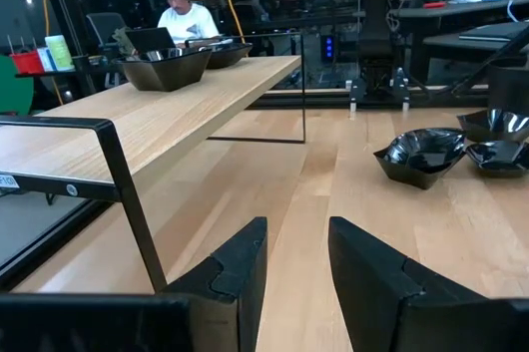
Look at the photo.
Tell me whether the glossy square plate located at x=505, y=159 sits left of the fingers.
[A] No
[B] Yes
A
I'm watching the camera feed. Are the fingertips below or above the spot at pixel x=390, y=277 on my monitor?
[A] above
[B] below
A
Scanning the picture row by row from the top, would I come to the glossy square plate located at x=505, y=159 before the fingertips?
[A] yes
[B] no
A
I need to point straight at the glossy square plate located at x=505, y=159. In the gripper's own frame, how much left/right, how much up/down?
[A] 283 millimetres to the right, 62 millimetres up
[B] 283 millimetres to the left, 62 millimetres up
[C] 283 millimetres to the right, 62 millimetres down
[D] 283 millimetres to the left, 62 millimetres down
C
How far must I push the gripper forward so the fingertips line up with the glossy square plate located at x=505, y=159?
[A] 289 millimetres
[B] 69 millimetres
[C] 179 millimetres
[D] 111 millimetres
A
